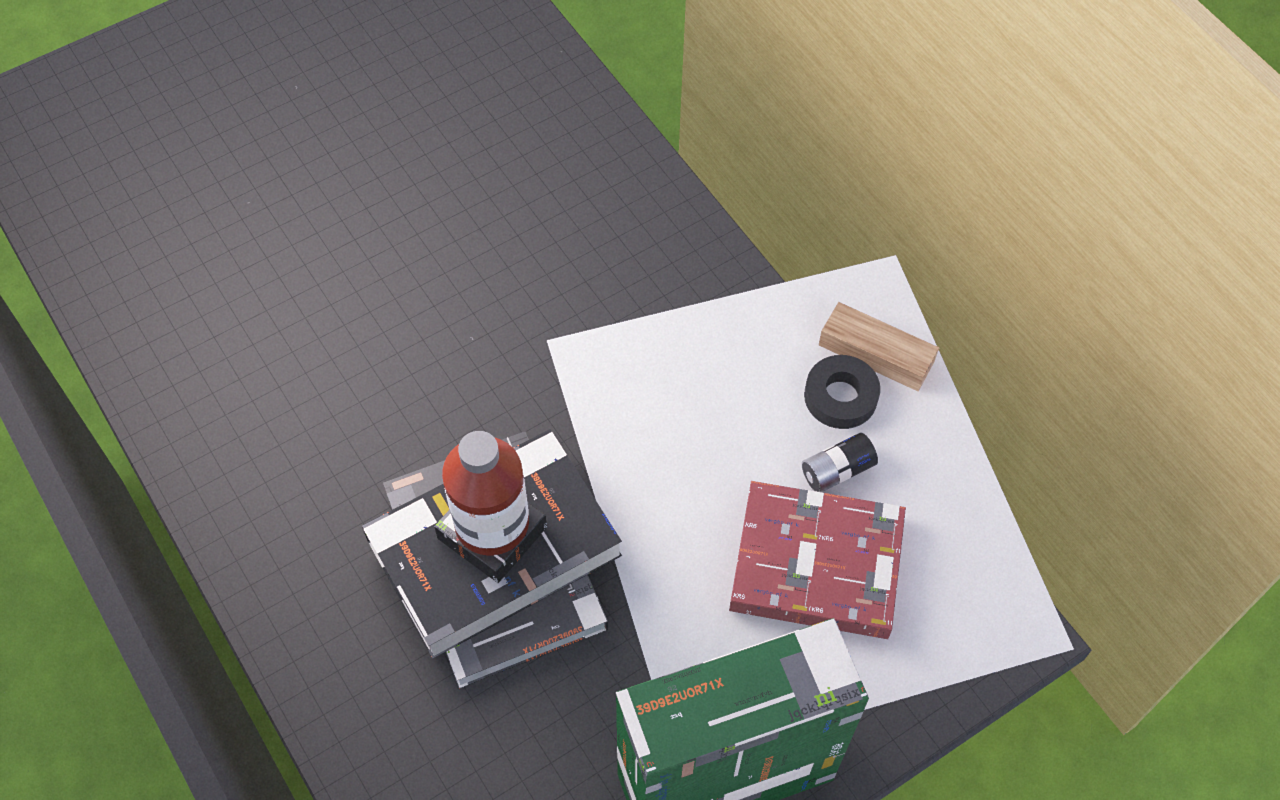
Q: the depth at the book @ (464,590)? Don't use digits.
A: Four feet
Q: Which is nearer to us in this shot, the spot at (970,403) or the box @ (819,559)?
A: The box @ (819,559)
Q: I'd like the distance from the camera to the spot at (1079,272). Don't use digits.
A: Six feet
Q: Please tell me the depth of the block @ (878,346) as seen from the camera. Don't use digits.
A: Five feet
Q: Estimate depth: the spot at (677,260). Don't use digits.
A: Five feet
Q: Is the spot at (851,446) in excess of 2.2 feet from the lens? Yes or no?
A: Yes
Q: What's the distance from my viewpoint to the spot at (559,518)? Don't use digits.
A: Four feet
